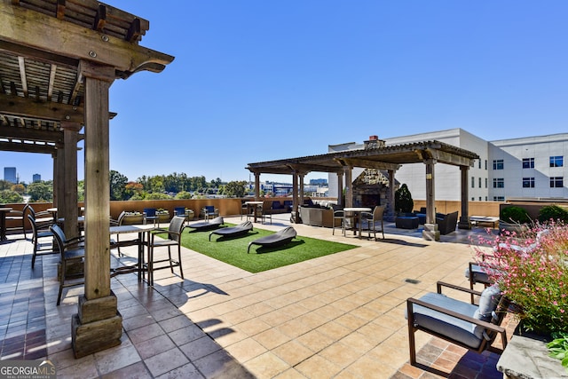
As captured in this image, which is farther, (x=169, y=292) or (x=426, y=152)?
(x=426, y=152)

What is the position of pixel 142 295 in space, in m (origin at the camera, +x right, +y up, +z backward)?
(-2.09, -1.56, -3.79)

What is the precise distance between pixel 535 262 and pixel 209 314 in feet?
10.4

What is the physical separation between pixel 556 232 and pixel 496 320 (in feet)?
3.55

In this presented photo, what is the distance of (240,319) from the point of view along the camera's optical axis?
300 cm

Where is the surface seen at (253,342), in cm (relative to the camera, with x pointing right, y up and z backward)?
(-30, -151, -253)

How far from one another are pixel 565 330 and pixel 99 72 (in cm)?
419

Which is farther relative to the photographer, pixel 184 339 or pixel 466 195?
pixel 466 195

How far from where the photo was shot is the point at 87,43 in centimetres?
244

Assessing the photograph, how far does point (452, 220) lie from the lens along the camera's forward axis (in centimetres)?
910

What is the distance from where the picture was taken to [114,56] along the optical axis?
8.49ft

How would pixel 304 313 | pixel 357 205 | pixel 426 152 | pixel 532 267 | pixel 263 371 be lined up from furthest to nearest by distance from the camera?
pixel 357 205
pixel 426 152
pixel 304 313
pixel 263 371
pixel 532 267

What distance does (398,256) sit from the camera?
19.4 ft

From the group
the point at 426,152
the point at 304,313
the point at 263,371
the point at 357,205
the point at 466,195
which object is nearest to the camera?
the point at 263,371

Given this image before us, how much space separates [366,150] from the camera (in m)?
9.37

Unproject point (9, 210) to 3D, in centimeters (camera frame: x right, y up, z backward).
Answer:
(-794, -62, -743)

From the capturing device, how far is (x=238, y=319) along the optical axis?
9.83 ft

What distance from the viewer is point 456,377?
201 cm

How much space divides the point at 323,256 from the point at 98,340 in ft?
14.7

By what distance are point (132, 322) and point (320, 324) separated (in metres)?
2.16

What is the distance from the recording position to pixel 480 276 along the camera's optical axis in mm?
3301

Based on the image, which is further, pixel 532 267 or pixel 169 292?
pixel 169 292

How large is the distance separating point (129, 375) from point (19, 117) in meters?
5.94
